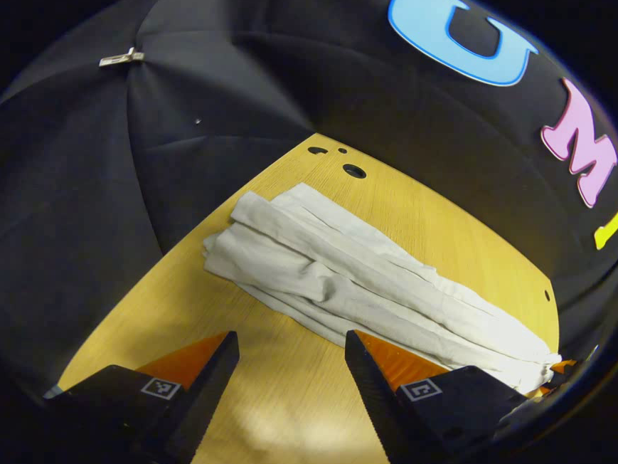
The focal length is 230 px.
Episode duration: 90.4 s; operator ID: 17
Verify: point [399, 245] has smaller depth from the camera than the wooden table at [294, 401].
Nope.
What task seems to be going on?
The gripper seems to be handling or folding a white cloth.
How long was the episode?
The episode lasted 90.4 seconds.
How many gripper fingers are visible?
There are two gripper fingers visible.
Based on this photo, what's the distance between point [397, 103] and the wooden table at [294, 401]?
The distance is about 576 millimeters.
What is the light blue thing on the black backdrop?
A letter U
